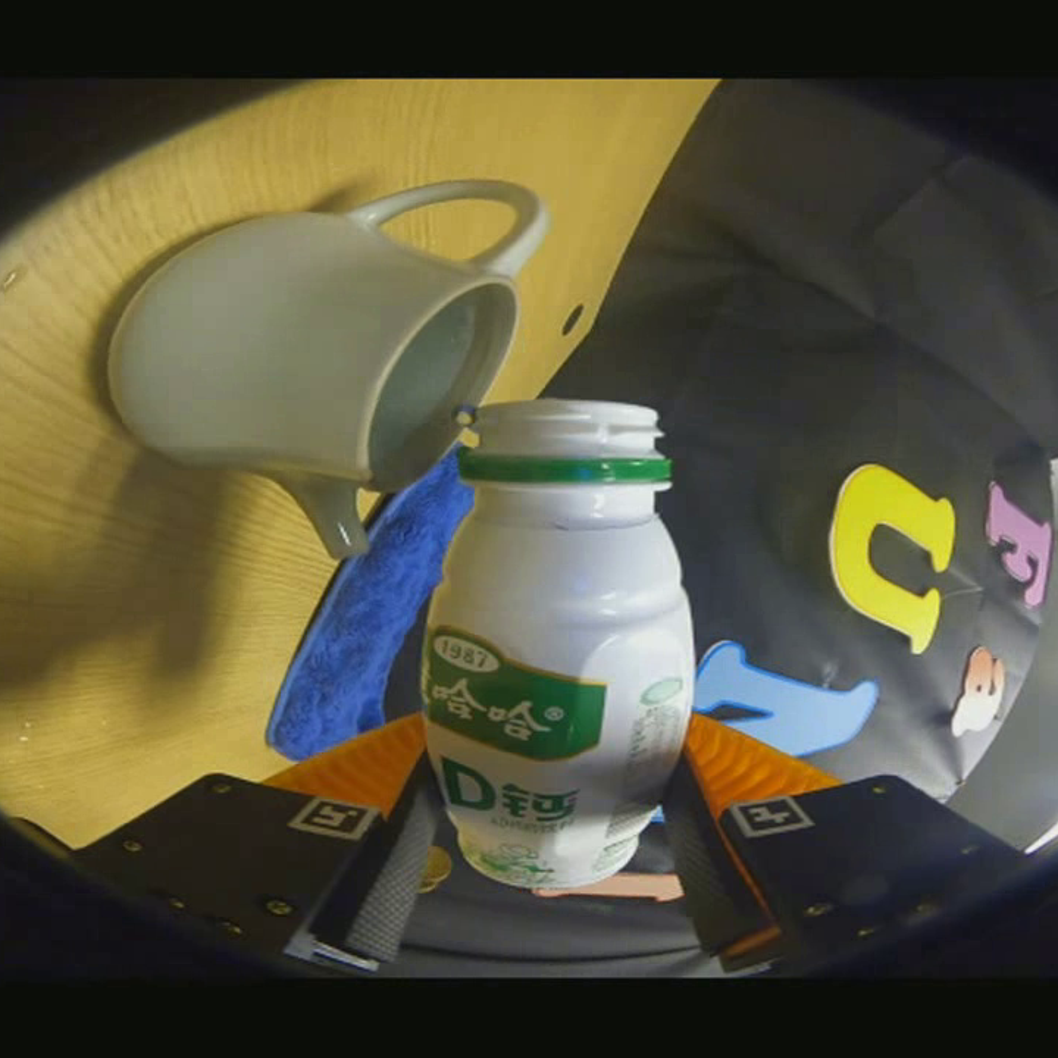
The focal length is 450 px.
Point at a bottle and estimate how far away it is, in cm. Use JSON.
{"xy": [557, 626], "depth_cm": 7.6}
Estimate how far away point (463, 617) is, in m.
0.082
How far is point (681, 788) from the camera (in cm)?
9.7
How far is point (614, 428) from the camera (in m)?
0.077
